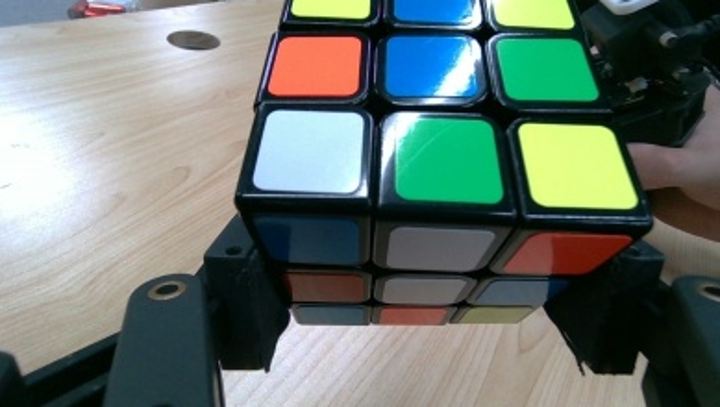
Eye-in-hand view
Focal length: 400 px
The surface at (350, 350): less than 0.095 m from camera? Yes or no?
No

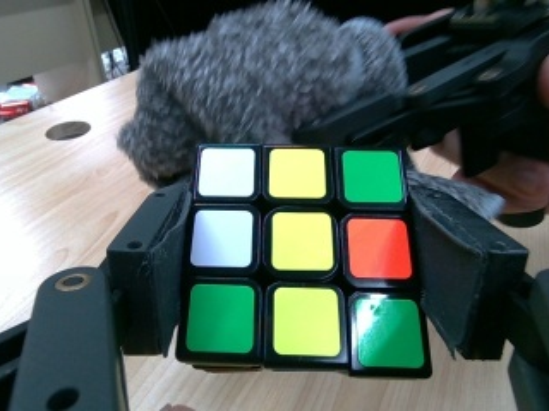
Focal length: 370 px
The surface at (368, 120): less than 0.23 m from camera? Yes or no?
Yes

